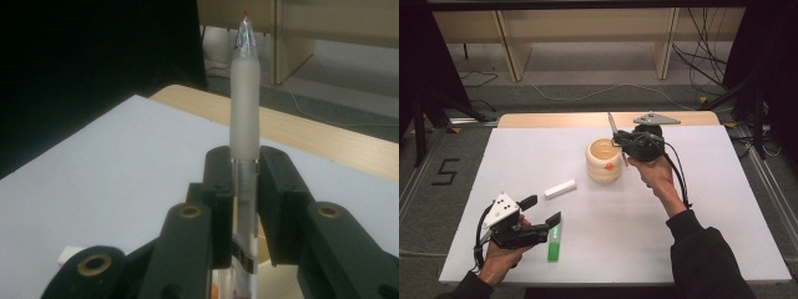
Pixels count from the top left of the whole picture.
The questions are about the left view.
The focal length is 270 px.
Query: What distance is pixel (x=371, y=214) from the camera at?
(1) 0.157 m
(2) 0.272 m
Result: 2
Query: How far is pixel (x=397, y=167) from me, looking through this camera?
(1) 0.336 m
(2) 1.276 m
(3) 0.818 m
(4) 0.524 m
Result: 1
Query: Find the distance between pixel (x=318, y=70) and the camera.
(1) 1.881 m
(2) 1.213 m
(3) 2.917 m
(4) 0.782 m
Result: 1
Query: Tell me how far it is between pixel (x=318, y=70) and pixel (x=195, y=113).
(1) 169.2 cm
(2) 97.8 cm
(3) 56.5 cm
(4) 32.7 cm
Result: 1
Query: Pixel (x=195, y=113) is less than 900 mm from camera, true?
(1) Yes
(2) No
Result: 1
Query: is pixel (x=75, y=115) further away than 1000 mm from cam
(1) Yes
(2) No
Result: 2
